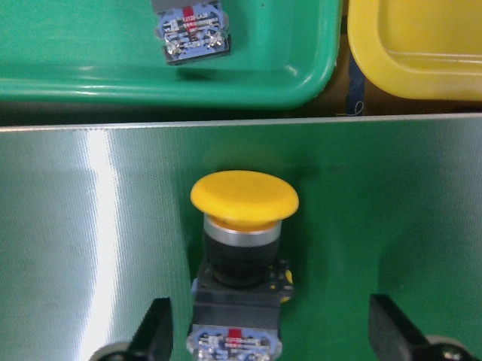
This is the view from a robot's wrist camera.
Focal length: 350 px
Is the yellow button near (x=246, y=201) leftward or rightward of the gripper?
Going by the photo, left.
